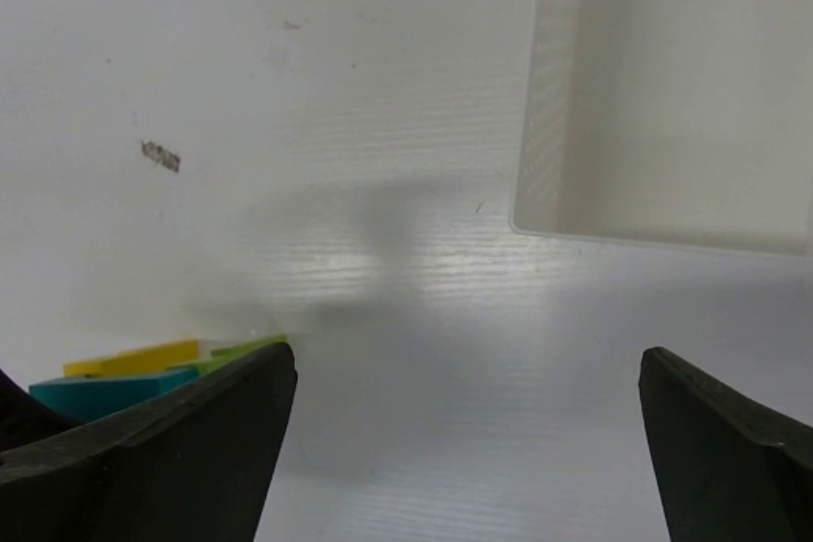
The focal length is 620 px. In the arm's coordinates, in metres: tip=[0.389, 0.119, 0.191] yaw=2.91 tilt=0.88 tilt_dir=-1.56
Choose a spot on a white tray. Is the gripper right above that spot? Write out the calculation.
White tray: pixel (723, 49)
Going straight down, the gripper lands at: (575, 311)
Error right in the image ≈ 0.070 m
Error up in the image ≈ 0.124 m
Image right, in the arm's axes = (cos(yaw), sin(yaw)) = (cos(2.91), sin(2.91)) = (-0.973, 0.230)
Image up, in the arm's axes = (-sin(yaw), cos(yaw)) = (-0.230, -0.973)
Move = error right · image right + error up · image up = 0.070 · (-0.973, 0.230) + 0.124 · (-0.230, -0.973) = (-0.097, -0.105) m
Target = tip + move = (0.389, 0.119) + (-0.097, -0.105) = (0.292, 0.014) m
Distance to move = √((-0.097)² + (-0.105)²) = 0.143 m
Lined up (within 0.02 m)? 0.143 ≥ 0.02, so no
